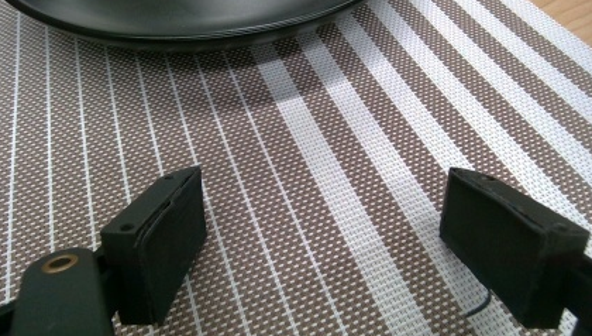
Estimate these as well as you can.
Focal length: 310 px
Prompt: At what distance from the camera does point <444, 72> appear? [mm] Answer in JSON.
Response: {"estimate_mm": 137}

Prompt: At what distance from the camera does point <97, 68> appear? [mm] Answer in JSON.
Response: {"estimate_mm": 138}

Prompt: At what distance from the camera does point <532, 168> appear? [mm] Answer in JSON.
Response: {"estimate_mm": 113}

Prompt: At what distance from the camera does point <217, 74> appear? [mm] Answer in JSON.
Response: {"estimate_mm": 136}

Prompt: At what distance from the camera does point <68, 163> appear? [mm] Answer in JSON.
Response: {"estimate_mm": 114}

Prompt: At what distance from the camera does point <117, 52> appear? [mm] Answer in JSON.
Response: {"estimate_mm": 142}

